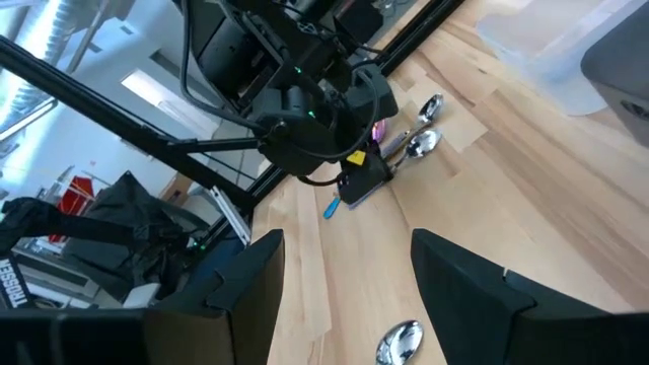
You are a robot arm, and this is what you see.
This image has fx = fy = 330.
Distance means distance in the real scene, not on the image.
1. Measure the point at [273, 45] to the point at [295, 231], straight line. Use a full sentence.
The Euclidean distance from the point at [273, 45] to the point at [295, 231] measures 34.3 centimetres.
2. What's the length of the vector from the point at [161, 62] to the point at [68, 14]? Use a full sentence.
distance from the point at [161, 62] to the point at [68, 14] is roughly 118.6 centimetres
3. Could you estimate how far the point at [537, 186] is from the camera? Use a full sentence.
From the viewpoint of this photo, the point at [537, 186] is 29.6 centimetres away.
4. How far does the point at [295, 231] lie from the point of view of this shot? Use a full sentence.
The point at [295, 231] is at a depth of 58.0 centimetres.
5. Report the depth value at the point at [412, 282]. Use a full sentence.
The z-distance from the camera to the point at [412, 282] is 34.1 centimetres.
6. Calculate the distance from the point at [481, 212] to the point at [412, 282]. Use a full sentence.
As the crow flies, the point at [481, 212] to the point at [412, 282] is 9.9 centimetres.
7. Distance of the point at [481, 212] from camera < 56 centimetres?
yes
